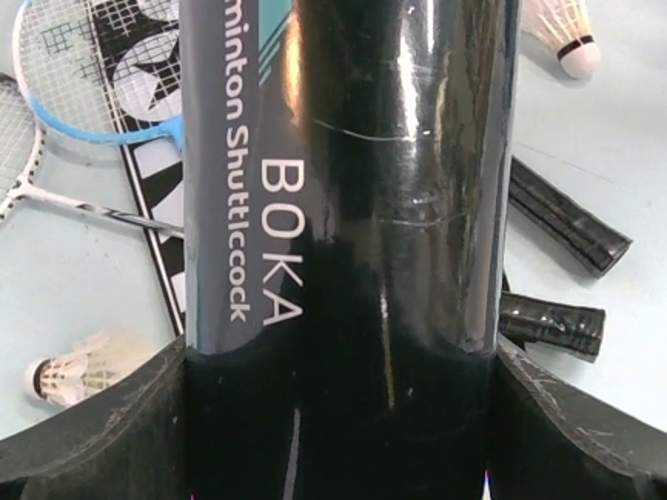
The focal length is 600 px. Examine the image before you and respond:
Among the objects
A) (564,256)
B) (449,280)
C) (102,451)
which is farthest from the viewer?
(564,256)

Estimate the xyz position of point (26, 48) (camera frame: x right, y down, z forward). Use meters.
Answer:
(-0.255, -0.167, 0.512)

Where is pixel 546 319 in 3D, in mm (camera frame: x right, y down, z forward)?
(120, 39, 335)

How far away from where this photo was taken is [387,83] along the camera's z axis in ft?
0.305

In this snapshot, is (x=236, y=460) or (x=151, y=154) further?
(x=151, y=154)

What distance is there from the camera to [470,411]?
11.1 cm

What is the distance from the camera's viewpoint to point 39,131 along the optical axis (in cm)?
48.1

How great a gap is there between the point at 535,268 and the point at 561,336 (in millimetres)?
64

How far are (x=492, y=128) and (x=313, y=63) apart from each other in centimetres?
3.3

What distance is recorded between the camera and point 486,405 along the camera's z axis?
11.5cm

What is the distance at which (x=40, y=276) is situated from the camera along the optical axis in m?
0.434

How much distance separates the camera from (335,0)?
0.091 m

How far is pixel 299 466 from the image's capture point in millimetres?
104

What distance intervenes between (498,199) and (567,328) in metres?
0.248

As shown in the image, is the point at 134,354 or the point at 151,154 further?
the point at 151,154

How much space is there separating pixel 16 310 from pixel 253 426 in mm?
381

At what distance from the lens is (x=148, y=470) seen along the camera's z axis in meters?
0.095

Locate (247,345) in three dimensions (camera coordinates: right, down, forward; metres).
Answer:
(-0.015, 0.017, 0.104)

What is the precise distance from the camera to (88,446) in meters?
0.079

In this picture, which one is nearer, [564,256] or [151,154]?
[564,256]

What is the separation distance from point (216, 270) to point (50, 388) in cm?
31.4

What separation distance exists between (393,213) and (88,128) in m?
0.436

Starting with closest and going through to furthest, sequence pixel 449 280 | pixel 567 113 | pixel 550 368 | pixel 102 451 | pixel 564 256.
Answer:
pixel 102 451 → pixel 449 280 → pixel 550 368 → pixel 564 256 → pixel 567 113
